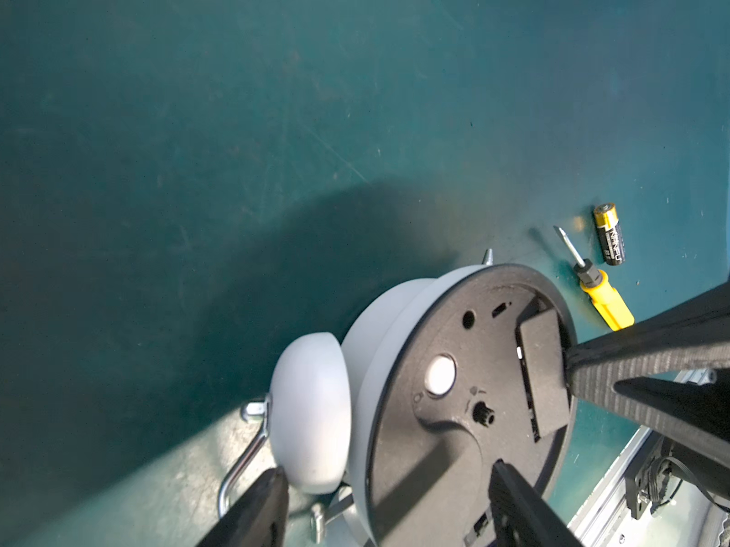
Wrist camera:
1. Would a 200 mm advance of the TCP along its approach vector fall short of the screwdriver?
No
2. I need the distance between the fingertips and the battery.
Around 237 mm
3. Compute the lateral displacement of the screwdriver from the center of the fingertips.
166 mm right
